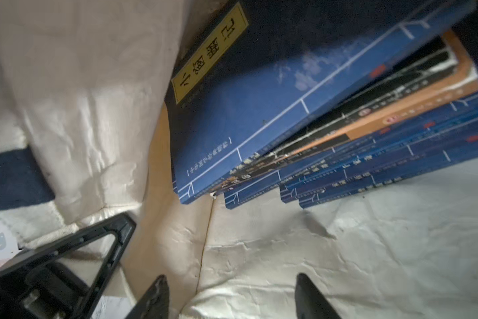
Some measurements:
From the camera's perspective on the wrist, up or down to point at the books seen at (314, 98)?
A: down
B: up
B
The books seen at (314, 98) — how far ahead of the fingertips along the approach axis?
A: 6.1 centimetres
B: 8.9 centimetres
C: 13.0 centimetres
D: 19.1 centimetres
A
is the gripper right of the books seen at (314, 98)
A: No
B: Yes
A
